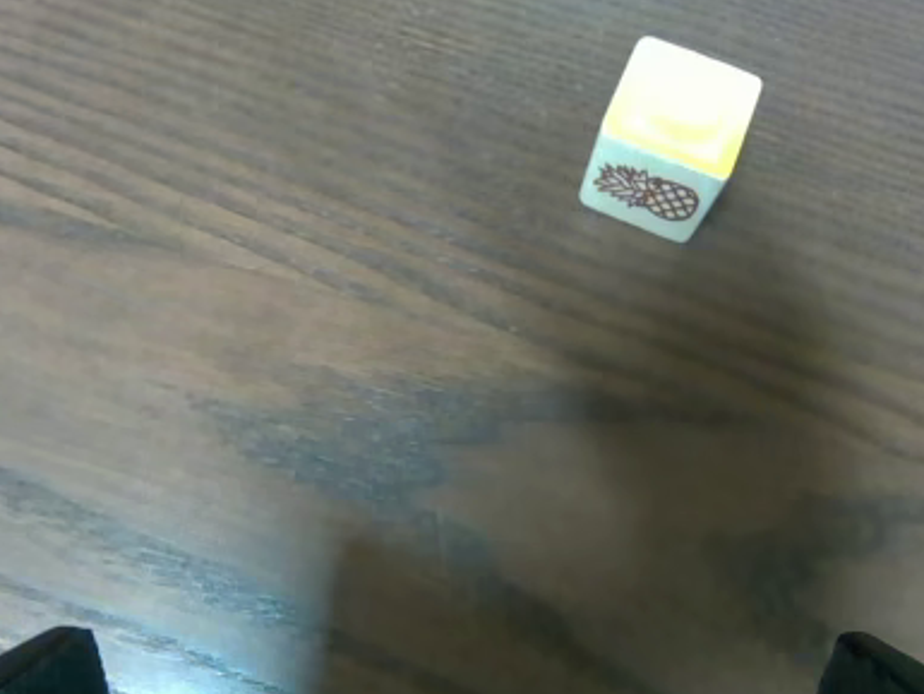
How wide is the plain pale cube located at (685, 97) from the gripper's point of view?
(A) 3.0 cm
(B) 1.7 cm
A
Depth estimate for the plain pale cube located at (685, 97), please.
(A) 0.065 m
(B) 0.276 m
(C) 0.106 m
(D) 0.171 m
D
